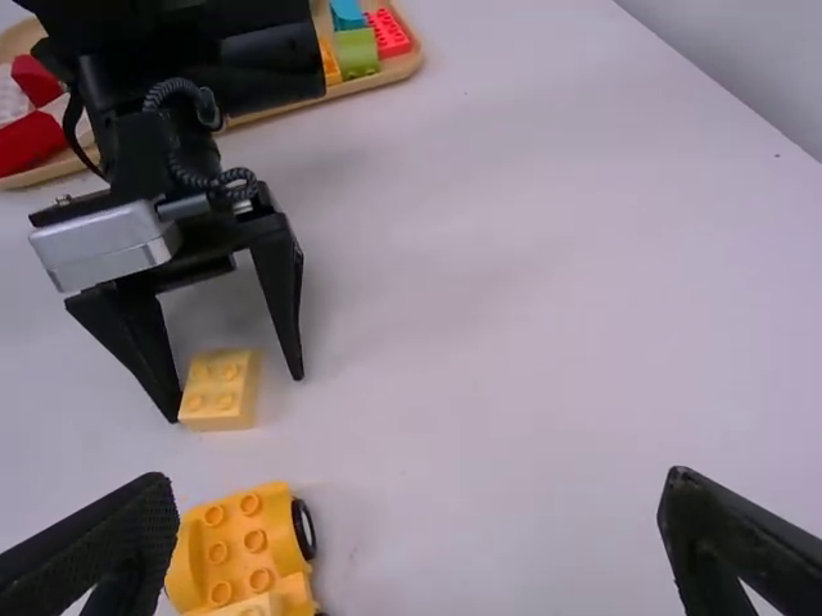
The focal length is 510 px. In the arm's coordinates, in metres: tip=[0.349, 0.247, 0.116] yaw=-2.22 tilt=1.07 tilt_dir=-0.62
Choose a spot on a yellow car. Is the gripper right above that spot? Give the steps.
Yellow car: pixel (247, 546)
Where the gripper would land: (437, 593)
Error right in the image ≈ -0.080 m
Error up in the image ≈ 0.017 m
Image right, in the arm's axes = (cos(yaw), sin(yaw)) = (cos(-2.22), sin(-2.22)) = (-0.605, -0.797)
Image up, in the arm's axes = (-sin(yaw), cos(yaw)) = (0.797, -0.605)
Move = error right × image right + error up × image up = -0.080 × (-0.605, -0.797) + 0.017 × (0.797, -0.605) = (0.062, 0.053) m
Target = tip + move = (0.349, 0.247) + (0.062, 0.053) = (0.411, 0.300) m
Length of the move = √(0.062² + 0.053²) = 0.082 m
Lined up (within 0.02 m)? 0.082 ≥ 0.02, so no
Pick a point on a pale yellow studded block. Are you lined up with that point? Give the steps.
Pale yellow studded block: pixel (224, 377)
Where the gripper would land: (437, 593)
Error right in the image ≈ -0.109 m
Error up in the image ≈ 0.099 m
Image right, in the arm's axes = (cos(yaw), sin(yaw)) = (cos(-2.22), sin(-2.22)) = (-0.605, -0.797)
Image up, in the arm's axes = (-sin(yaw), cos(yaw)) = (0.797, -0.605)
Move = error right × image right + error up × image up = -0.109 × (-0.605, -0.797) + 0.099 × (0.797, -0.605) = (0.145, 0.027) m
Target = tip + move = (0.349, 0.247) + (0.145, 0.027) = (0.494, 0.274) m
Length of the move = √(0.145² + 0.027²) = 0.147 m
Lined up (within 0.02 m)? 0.147 ≥ 0.02, so no
